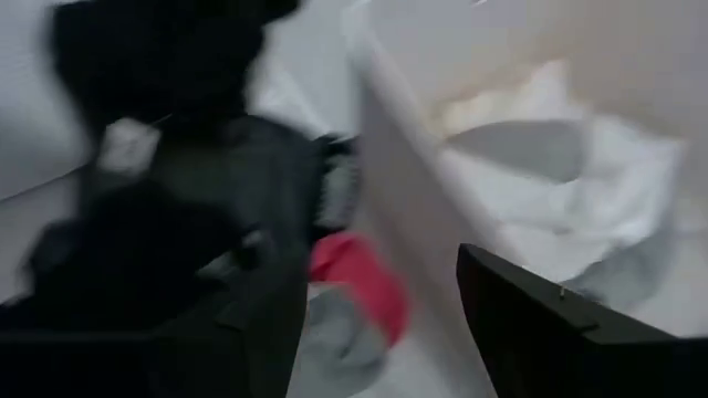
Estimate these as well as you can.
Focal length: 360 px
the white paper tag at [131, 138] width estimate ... 5cm
